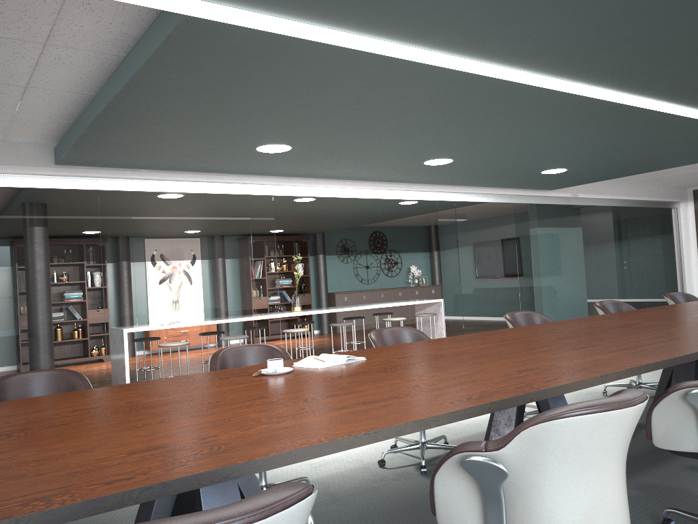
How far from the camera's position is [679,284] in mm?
9518

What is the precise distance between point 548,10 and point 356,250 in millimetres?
10942

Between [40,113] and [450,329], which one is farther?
[450,329]

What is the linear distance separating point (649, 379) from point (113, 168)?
194 inches

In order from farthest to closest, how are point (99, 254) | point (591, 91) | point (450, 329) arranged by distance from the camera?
point (450, 329) → point (99, 254) → point (591, 91)

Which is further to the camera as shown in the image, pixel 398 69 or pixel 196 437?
pixel 398 69

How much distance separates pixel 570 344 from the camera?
279 centimetres

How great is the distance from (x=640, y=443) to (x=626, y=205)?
19.6 feet

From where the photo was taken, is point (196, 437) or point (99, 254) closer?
point (196, 437)

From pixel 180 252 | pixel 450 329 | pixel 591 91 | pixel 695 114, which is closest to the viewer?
pixel 591 91

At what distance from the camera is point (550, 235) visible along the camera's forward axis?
776cm

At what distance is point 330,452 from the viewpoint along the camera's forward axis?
1375mm

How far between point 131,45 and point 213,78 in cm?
39

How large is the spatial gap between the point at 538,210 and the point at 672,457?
4.75 m

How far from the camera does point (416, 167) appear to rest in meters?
5.41

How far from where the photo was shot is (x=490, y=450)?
1.44 m

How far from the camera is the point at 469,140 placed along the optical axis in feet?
14.5

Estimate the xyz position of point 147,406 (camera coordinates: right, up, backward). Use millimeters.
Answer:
(-641, -461, -1924)

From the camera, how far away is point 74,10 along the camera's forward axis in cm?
238

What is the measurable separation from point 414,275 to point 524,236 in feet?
22.0

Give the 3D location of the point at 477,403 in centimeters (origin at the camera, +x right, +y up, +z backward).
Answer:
(36, -39, -167)

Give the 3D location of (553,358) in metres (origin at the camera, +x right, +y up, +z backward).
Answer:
(0.81, -0.38, -2.40)

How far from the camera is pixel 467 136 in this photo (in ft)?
14.1
